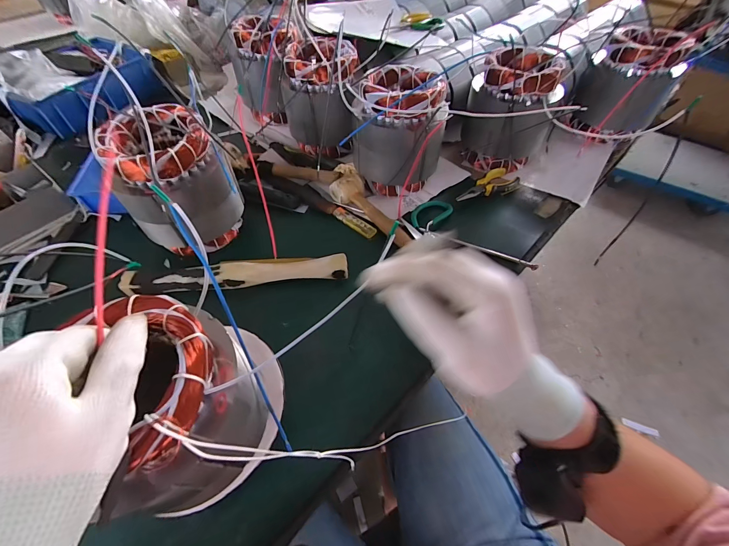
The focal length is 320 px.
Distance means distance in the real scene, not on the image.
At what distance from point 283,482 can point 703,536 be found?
343 millimetres

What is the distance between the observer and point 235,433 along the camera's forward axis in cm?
25.3

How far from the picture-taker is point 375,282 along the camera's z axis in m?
0.207

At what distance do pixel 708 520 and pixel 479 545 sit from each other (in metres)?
0.302

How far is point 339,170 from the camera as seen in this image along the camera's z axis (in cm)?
60.0

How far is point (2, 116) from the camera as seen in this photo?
0.703 meters

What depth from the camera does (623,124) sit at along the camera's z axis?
2.150ft

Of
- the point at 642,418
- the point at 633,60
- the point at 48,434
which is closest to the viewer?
the point at 48,434

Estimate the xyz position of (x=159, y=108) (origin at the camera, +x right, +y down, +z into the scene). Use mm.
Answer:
(-289, -232, 449)

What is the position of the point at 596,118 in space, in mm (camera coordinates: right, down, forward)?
(505, -336, 693)

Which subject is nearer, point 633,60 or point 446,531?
point 446,531

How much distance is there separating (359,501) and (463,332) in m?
0.991

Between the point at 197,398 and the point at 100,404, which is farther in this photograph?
the point at 197,398

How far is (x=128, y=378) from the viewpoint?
0.598 feet

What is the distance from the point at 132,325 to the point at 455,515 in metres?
0.507

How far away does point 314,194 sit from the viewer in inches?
23.81

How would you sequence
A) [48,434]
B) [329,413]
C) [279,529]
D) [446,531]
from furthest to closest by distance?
[446,531] > [329,413] > [279,529] > [48,434]

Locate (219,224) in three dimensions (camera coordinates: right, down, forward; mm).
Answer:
(-229, -76, 502)

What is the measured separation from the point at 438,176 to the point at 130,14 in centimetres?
93.1

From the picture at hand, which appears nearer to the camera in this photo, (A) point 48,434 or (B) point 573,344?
(A) point 48,434

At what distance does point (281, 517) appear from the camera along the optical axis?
32.3cm

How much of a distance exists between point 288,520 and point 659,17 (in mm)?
2572

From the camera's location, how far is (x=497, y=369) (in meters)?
0.202
